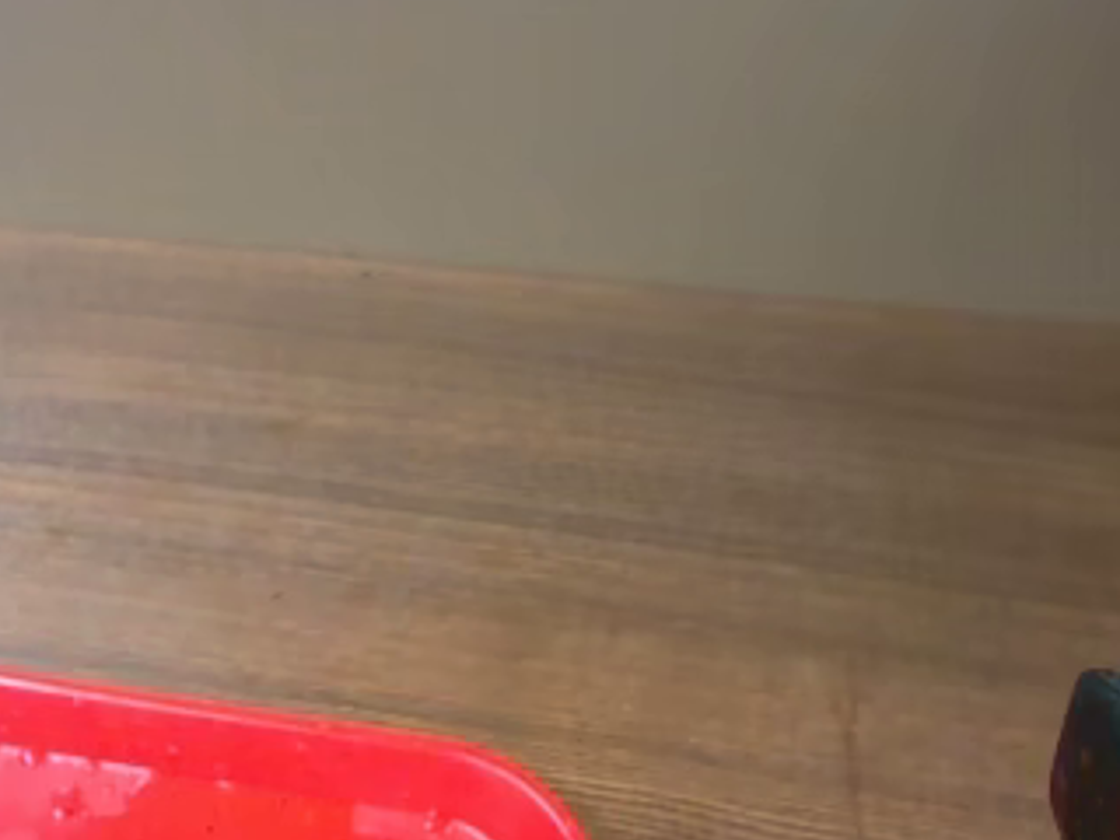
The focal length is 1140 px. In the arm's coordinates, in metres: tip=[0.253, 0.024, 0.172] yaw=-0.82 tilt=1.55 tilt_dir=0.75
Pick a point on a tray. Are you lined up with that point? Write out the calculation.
Tray: at (183, 817)
Going straight down, the gripper lands: below the image
Gap right in the image ≈ -0.078 m
Gap up in the image ≈ 0.140 m
Image right, in the arm's axes = (cos(yaw), sin(yaw)) = (cos(-0.82), sin(-0.82)) = (0.682, -0.731)
Image up, in the arm's axes = (-sin(yaw), cos(yaw)) = (0.731, 0.682)
Move = gap right × image right + gap up × image up = -0.078 × (0.682, -0.731) + 0.140 × (0.731, 0.682) = (0.049, 0.152) m
New position = tip + move = (0.253, 0.024) + (0.049, 0.152) = (0.302, 0.176) m
Length of the move = √(0.049² + 0.152²) = 0.160 m
Lined up (within 0.02 m)? 0.160 ≥ 0.02, so no
